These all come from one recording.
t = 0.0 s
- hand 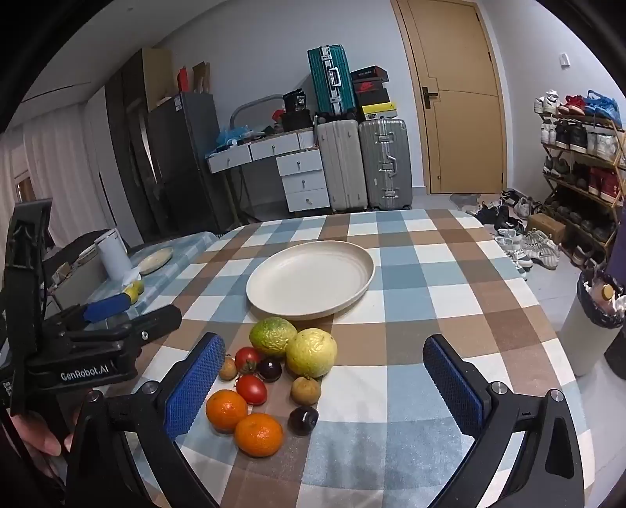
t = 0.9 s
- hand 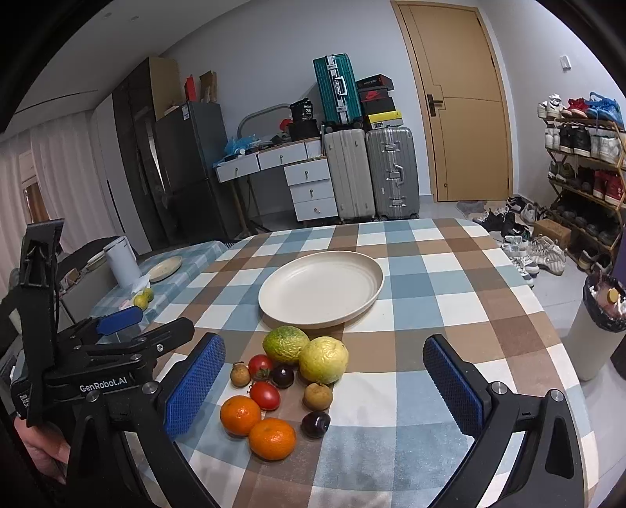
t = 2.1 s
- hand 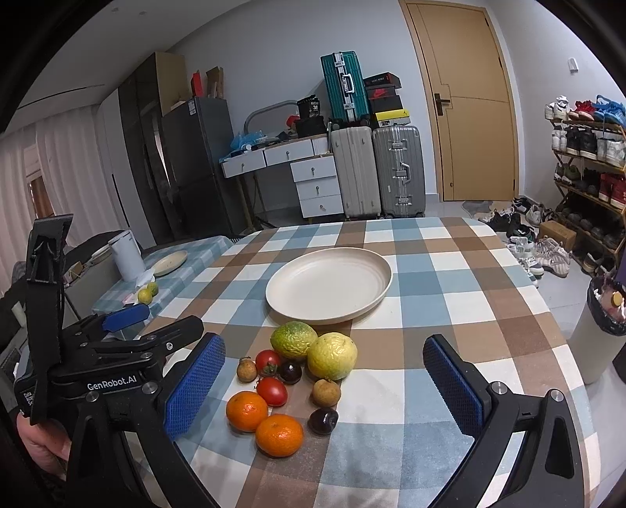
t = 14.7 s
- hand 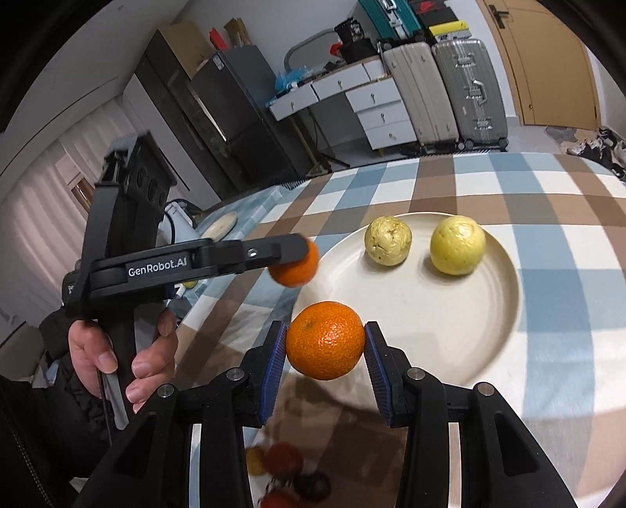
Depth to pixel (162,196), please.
Close to 16.4 centimetres.
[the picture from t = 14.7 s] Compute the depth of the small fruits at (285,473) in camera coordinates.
Somewhere near 11.8 centimetres.
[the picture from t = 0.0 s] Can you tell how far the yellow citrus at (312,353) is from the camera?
About 21.2 centimetres from the camera.
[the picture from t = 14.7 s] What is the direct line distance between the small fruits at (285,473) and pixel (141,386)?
roughly 11.8 centimetres
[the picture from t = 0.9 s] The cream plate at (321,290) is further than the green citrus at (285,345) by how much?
It's 14.6 centimetres farther away.
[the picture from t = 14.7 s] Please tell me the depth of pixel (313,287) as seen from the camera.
I'd say 24.3 centimetres.
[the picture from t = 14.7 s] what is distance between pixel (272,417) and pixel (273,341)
It comes to 13.1 centimetres.
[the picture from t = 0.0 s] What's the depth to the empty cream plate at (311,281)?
Close to 37.8 centimetres.
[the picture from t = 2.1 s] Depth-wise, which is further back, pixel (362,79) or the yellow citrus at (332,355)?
I think pixel (362,79).
